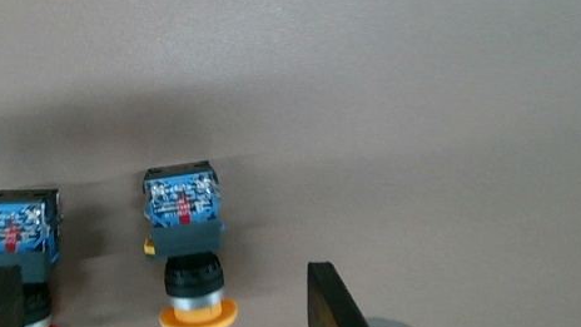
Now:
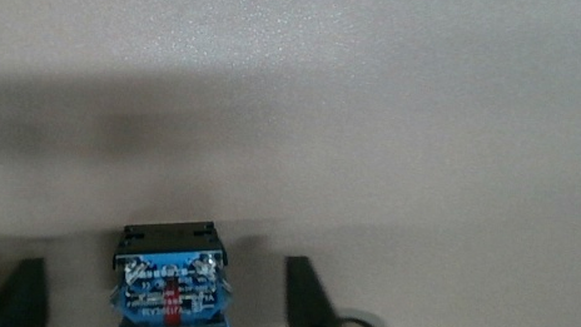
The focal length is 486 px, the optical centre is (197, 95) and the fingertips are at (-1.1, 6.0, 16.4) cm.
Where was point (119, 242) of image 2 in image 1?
[145, 175]
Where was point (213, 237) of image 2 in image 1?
[208, 167]
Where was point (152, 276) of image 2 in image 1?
[169, 192]
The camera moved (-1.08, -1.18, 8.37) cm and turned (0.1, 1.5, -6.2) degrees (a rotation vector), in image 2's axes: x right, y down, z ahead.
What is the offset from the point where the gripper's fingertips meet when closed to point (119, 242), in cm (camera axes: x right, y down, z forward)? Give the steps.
In image 1: (145, 175)
Lens distortion: small
Without the rotation = (145, 175) rotated by (-0.1, -1.5, 6.2) degrees = (124, 169)
Parallax in y = 169 − 242 = -73 px
Pixels from centre = 169 − 95 = 74 px
Depth = (focal length × move down − pixels from centre × move ahead) / parallax = (486 × (-1.18) − 74 × 8.37) / (-73) = (-573.48 − 619.38) / (-73) = -1192.86 / (-73) = 16.3 cm
Right of the camera = (x − centre x) × depth / focal length = (119 − 197) × 16.3 / 486 = -2.6 cm
Down from the camera = (y − centre y) × depth / focal length = (242 − 95) × 16.3 / 486 = 4.9 cm
Offset = (right, down, depth) − fingertips = (-2.6, 4.9, 16.3) − (-1.1, 6.0, 16.4) = (-1.5, -1.1, -0.1) cm
Would the fingertips close on that exact spot? maybe
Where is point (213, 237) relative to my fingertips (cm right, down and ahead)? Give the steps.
In image 1: (208, 167)
Lens distortion: small
Without the rotation = (208, 167) rotated by (-0.1, -1.5, 6.2) degrees = (187, 168)
Parallax in y = 168 − 237 = -69 px
Pixels from centre = 168 − 95 = 73 px
Depth = (focal length × move down − pixels from centre × move ahead) / parallax = (486 × (-1.18) − 73 × 8.37) / (-69) = (-573.48 − 611.01) / (-69) = -1184.49 / (-69) = 17.2 cm
Right of the camera = (x − centre x) × depth / focal length = (213 − 197) × 17.2 / 486 = 0.6 cm
Down from the camera = (y − centre y) × depth / focal length = (237 − 95) × 17.2 / 486 = 5.0 cm
Offset = (right, down, depth) − fingertips = (0.6, 5.0, 17.2) − (-1.1, 6.0, 16.4) = (1.7, -1.0, 0.8) cm
Would the fingertips close on that exact spot? maybe
